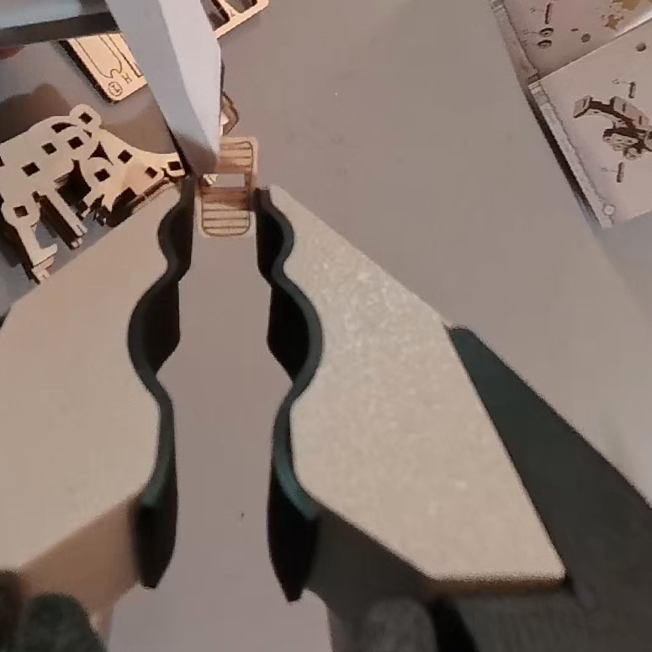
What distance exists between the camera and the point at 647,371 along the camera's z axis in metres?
0.39

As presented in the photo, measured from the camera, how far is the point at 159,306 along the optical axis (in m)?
0.10

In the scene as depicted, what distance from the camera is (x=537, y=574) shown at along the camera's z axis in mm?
71

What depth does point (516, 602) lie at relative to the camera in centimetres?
6.8

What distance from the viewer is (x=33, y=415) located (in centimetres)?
7.7
